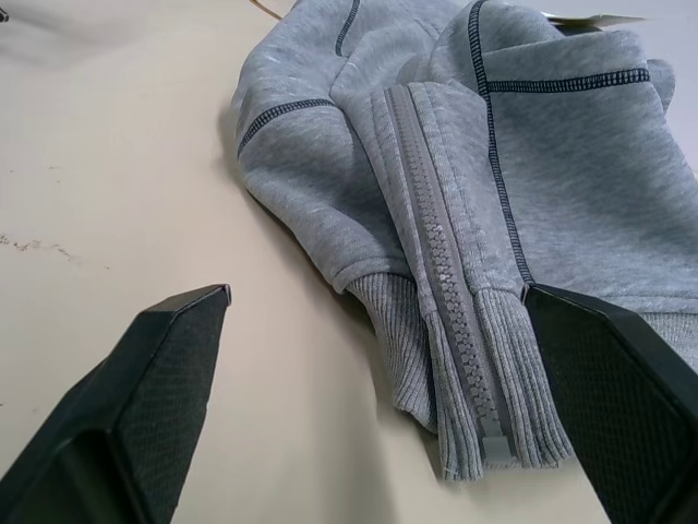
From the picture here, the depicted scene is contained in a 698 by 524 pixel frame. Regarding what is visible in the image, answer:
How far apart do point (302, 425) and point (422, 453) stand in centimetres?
3.9

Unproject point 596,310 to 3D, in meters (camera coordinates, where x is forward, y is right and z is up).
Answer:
(0.075, 0.044, -0.009)

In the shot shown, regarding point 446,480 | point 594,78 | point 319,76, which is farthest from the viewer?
point 319,76

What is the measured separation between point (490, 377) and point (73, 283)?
0.150 metres

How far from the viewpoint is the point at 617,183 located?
0.184 metres

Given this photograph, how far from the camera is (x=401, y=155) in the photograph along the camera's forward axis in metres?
0.171

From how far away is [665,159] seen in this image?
0.578 feet

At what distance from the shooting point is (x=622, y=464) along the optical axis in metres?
0.067

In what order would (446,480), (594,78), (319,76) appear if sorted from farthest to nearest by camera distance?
(319,76) → (594,78) → (446,480)

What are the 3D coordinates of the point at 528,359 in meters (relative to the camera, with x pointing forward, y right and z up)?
(0.131, 0.056, -0.030)

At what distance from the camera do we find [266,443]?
0.424ft

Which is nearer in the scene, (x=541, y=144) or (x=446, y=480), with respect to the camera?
(x=446, y=480)

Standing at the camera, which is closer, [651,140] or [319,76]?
[651,140]

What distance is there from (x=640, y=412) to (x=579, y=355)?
17 millimetres

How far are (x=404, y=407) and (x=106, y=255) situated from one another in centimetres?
12.9

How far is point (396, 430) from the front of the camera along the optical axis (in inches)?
5.50

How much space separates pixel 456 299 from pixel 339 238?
0.177 ft

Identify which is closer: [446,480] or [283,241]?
[446,480]

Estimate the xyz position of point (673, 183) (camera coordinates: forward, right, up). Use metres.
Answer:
(0.176, 0.136, 0.032)

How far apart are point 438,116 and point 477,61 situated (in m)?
0.061

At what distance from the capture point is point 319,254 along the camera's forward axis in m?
0.175

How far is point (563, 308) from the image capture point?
0.084 m

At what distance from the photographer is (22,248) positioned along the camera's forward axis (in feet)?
0.539
